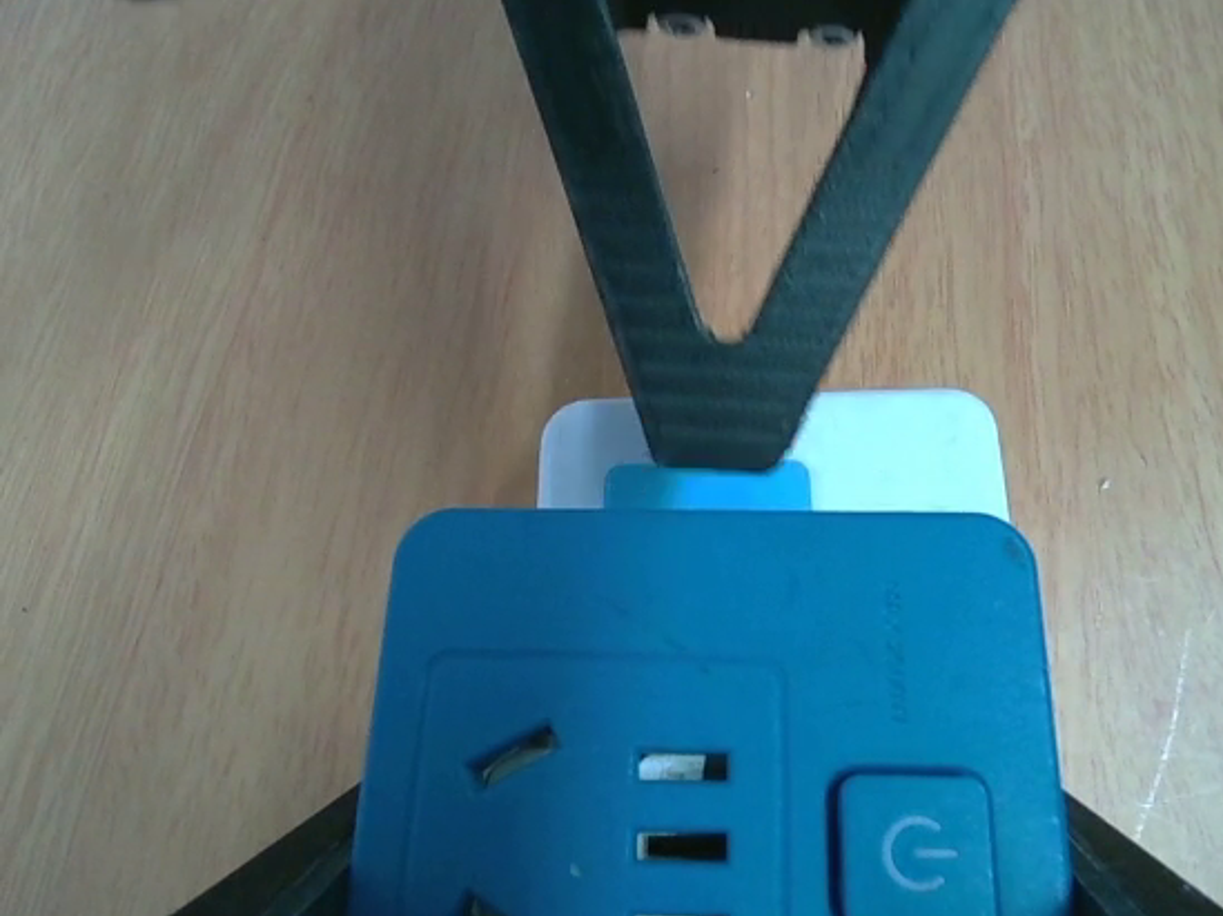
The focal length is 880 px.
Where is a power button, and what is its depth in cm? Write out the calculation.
Location: (918, 856)
Edge pixels: (840, 855), (992, 855)
Span in pixels = 992 − 840 = 152 px
Actual span ≈ 1.2 cm
Depth = focal length × actual span / span in pixels = 880 × 1.2 / 152 = 6.9 cm
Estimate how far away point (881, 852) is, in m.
0.069
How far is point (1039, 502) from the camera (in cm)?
17.3
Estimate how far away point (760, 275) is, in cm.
19.4
